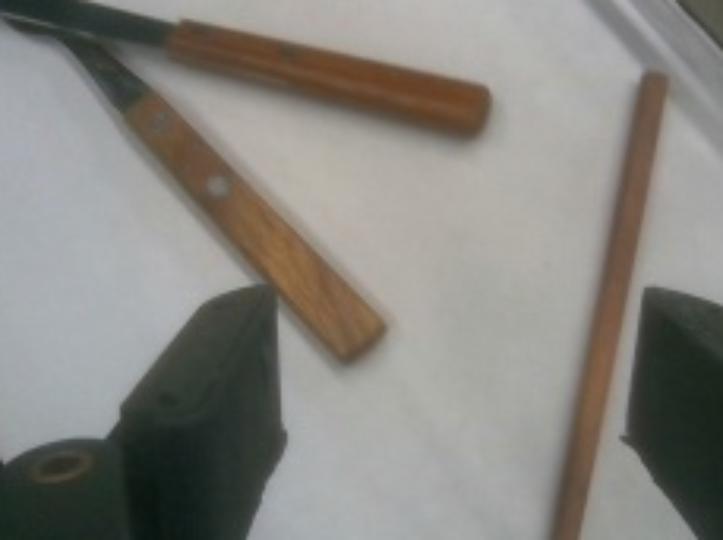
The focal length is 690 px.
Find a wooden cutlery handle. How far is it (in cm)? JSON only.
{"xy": [437, 102], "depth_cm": 19.7}
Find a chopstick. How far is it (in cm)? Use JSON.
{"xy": [642, 140], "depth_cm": 20.5}
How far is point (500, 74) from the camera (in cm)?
21.3
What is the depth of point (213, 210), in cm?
18.9
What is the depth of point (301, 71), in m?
0.20
